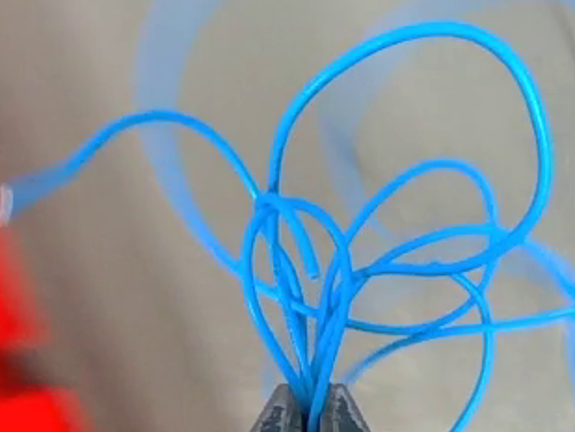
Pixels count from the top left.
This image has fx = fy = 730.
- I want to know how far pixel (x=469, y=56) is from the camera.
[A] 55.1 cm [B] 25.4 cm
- B
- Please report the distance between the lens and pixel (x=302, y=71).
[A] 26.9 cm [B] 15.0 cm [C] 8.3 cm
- A
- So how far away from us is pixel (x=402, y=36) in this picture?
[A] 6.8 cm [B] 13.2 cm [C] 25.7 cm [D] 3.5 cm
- C
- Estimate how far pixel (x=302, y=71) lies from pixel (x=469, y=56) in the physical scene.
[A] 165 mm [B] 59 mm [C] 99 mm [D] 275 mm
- B
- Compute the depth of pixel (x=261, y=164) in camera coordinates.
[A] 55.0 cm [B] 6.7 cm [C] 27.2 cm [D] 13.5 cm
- C
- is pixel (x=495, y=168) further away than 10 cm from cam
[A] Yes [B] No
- A
